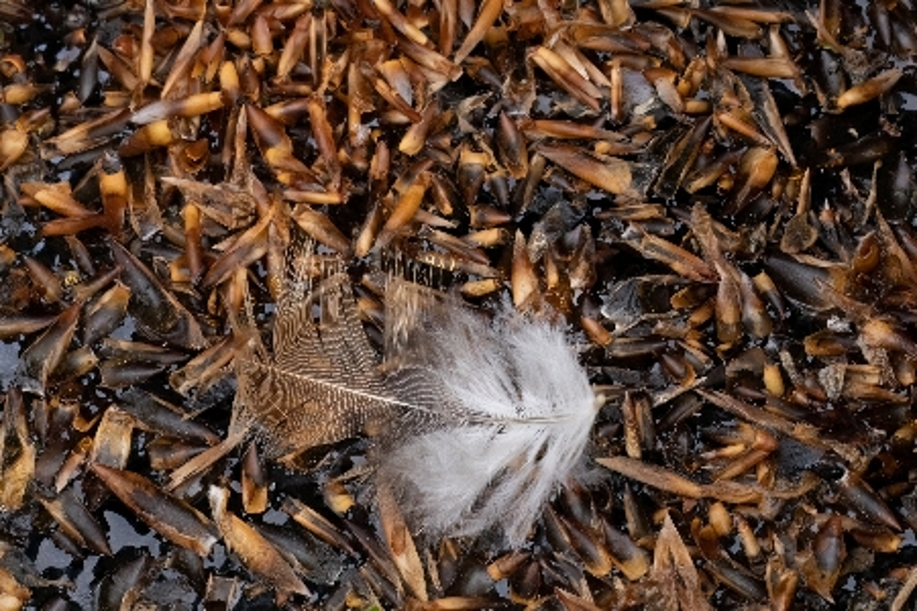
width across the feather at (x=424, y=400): 2.8 cm
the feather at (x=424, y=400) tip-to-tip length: 4.8 cm
